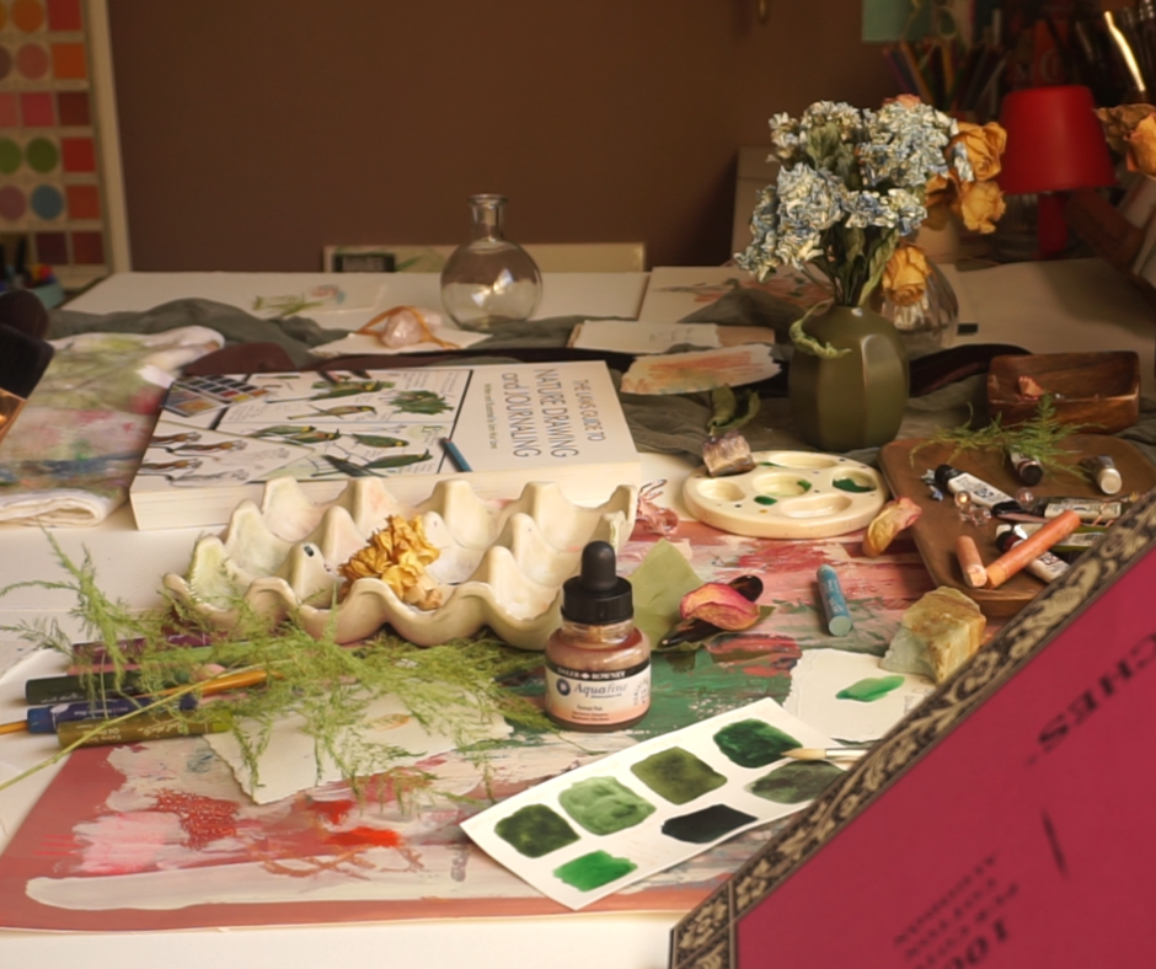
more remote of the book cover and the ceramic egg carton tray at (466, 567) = the book cover
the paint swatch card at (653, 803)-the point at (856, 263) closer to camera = the paint swatch card at (653, 803)
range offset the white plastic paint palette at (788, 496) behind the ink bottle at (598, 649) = 0.227 metres
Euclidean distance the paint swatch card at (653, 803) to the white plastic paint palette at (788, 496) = 0.299 metres
